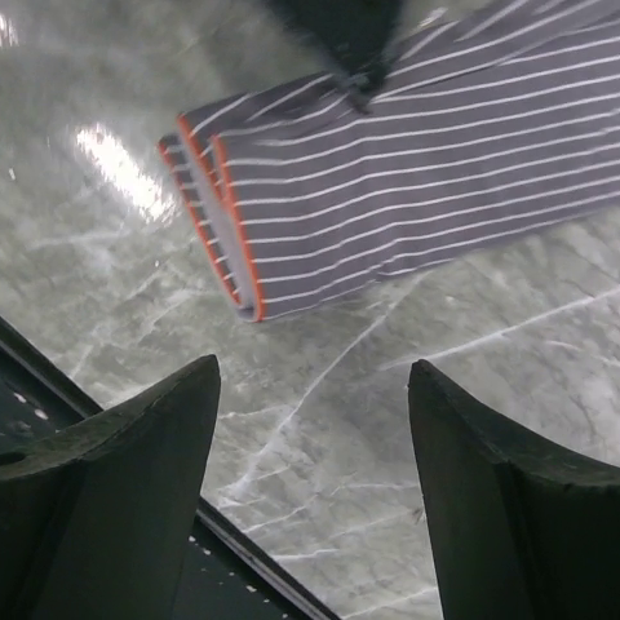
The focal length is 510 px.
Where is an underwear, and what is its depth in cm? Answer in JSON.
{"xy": [527, 115], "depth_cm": 19.4}
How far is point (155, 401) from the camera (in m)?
0.11
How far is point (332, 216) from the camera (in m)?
0.19
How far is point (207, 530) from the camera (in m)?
0.24
